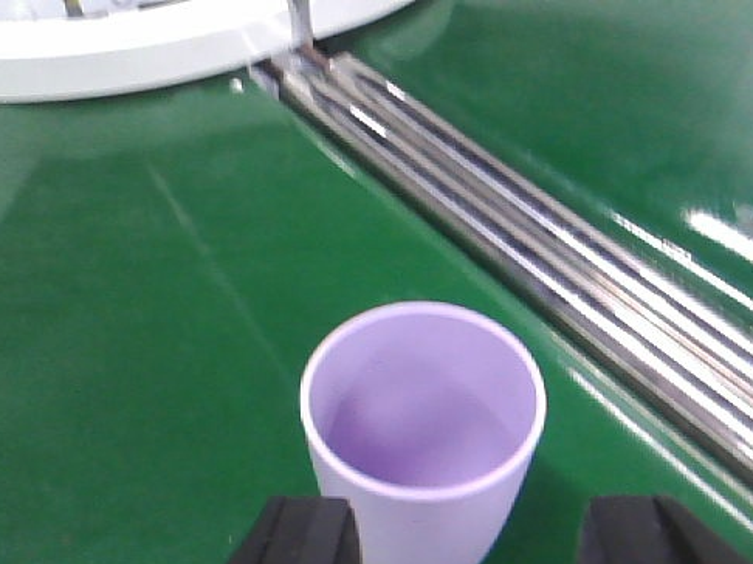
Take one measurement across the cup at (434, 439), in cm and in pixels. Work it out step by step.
True span ≈ 9.9 cm
Endpoints: (367, 312), (490, 546)
Span in pixels = √((490 - 367)² + (546 - 312)²) = 264 px
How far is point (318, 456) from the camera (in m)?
0.251
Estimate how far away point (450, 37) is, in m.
0.645
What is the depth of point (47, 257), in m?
0.445
